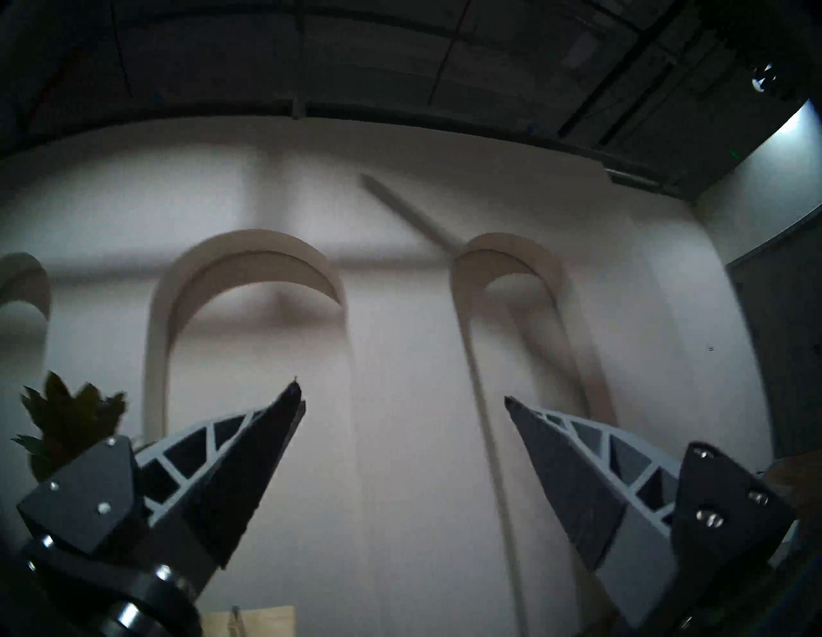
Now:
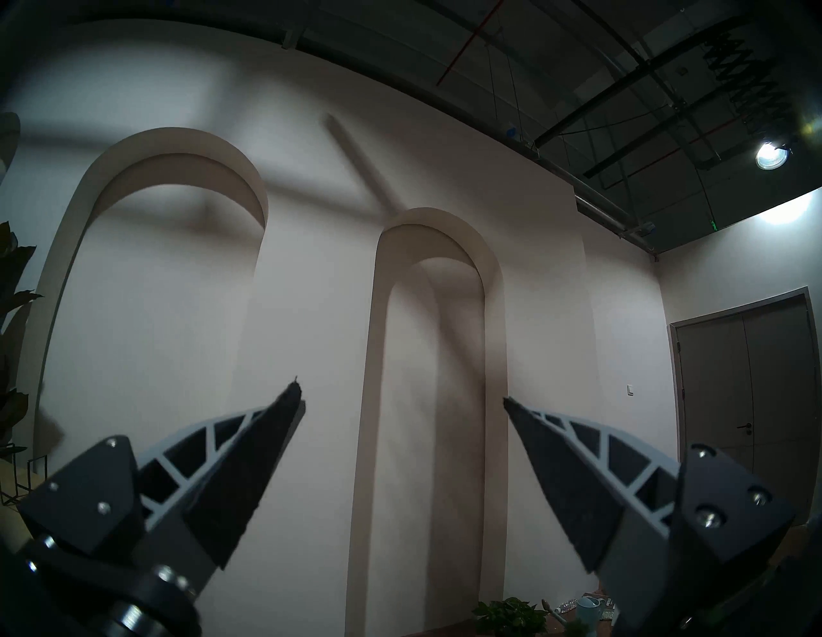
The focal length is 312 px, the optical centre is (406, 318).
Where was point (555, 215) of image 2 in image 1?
[596, 197]
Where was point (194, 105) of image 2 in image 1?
[235, 205]
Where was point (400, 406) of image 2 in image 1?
[513, 434]
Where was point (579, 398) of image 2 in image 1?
[672, 373]
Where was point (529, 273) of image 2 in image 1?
[593, 266]
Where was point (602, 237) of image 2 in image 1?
[640, 200]
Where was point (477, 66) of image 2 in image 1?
[463, 68]
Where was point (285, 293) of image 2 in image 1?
[386, 363]
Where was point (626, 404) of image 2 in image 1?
[710, 361]
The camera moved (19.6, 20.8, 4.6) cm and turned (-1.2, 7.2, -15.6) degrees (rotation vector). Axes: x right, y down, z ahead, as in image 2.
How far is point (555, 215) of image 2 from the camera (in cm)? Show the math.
In image 1: (596, 197)
Lens distortion: too large to triangulate
Estimated depth ≈ 224.9 cm
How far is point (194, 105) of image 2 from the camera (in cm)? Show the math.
In image 1: (235, 205)
Lens distortion: too large to triangulate
Estimated depth ≈ 122.0 cm
